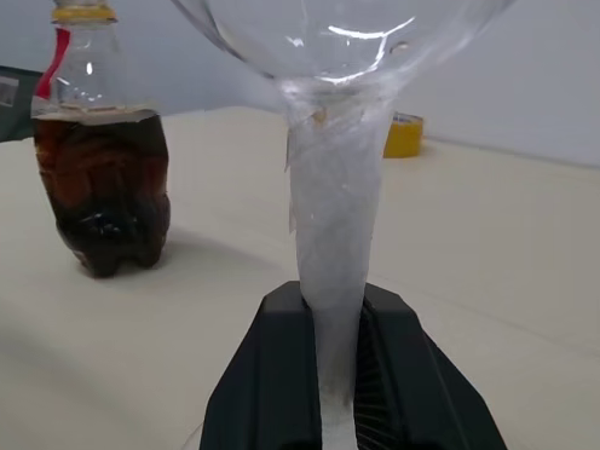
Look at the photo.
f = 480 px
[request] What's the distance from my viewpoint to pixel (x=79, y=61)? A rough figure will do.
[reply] Approximately 25 cm.
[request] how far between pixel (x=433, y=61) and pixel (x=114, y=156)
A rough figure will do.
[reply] Approximately 21 cm.
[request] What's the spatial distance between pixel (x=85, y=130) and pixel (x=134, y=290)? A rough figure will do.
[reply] Approximately 9 cm.
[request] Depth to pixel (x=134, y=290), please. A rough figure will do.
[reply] Approximately 27 cm.
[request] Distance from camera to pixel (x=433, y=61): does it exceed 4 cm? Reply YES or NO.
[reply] YES.
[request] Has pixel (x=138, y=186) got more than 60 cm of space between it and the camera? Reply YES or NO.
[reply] NO.
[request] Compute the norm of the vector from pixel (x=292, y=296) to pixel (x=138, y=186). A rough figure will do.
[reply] Approximately 21 cm.
